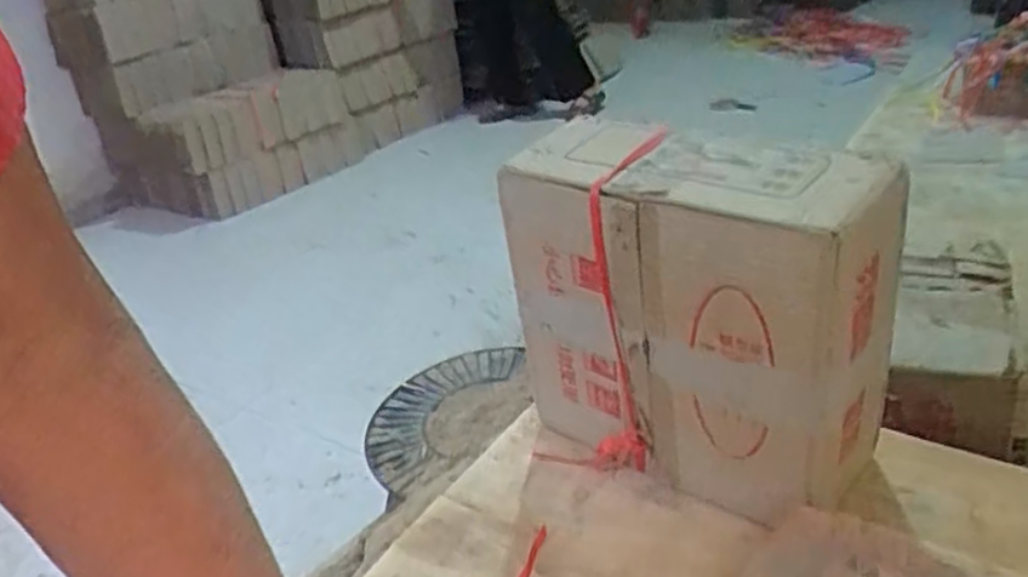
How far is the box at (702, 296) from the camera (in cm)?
66.3
